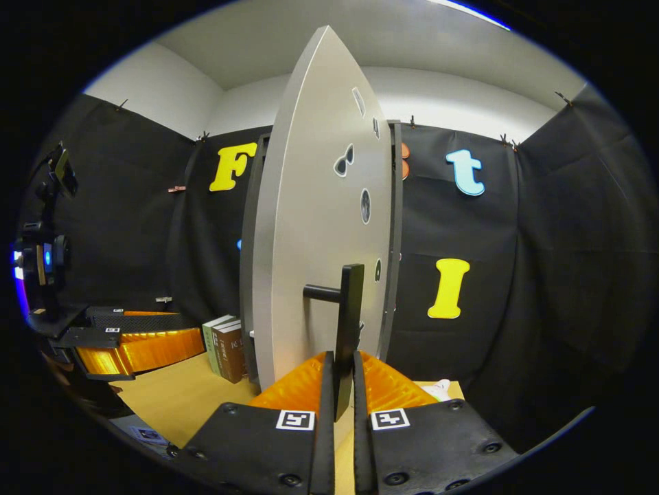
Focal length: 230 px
Operator: Is the camera closer to point 425,400 than to point 196,226? Return JSON.
Robot: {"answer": true}
Operator: Point 315,360 to point 425,400, how far? (in millimetres) Return JSON.
Robot: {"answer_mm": 75}
Operator: Give me the range from the camera to point 274,170. (in millimetres) Return JSON.
Robot: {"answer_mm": 128}
Operator: I want to know how far point 196,226 is from point 274,170. (in millimetres) Return JSON.
Robot: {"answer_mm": 1057}
Operator: Point 214,290 or point 315,360, farther from camera? Return JSON.
Robot: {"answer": "point 214,290"}
Operator: What's the range from the camera to point 371,394? (in millimetres) Return JSON.
Robot: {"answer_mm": 81}
